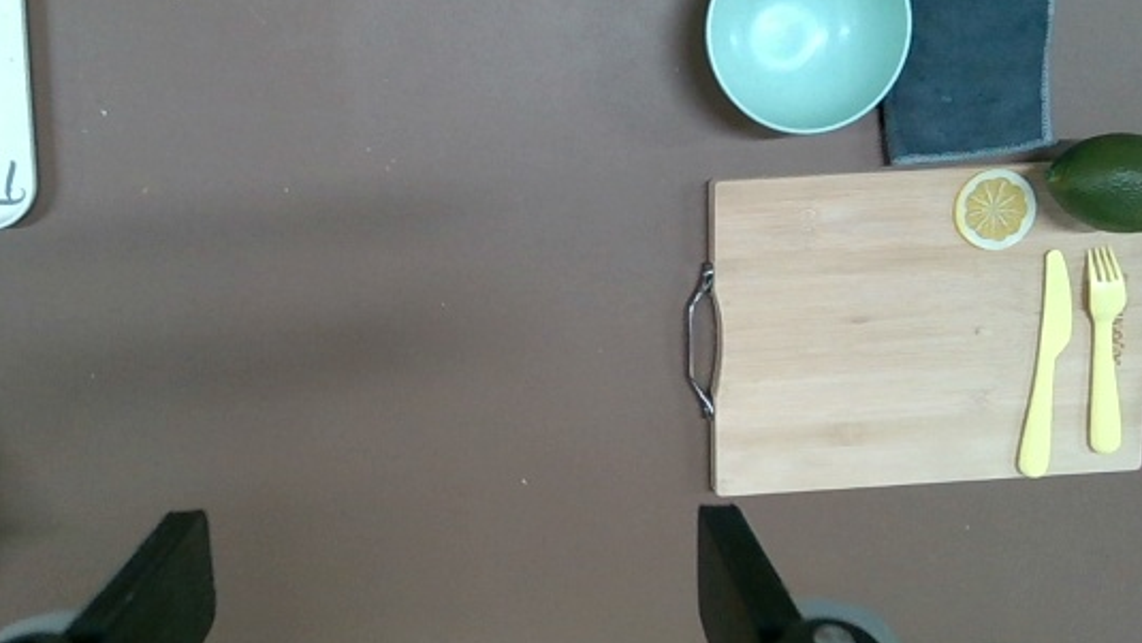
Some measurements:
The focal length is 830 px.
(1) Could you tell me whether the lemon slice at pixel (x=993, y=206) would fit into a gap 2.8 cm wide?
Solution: no
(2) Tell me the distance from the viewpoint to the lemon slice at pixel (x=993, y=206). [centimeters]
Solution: It's roughly 58.1 cm from the lens.
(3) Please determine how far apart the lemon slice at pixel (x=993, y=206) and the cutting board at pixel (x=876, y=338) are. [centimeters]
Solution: My estimate is 12.4 cm.
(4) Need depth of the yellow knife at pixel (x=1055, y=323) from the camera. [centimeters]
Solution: It's 59.6 cm away.
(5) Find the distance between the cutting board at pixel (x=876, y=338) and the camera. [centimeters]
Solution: The camera is 59.5 cm from the cutting board at pixel (x=876, y=338).
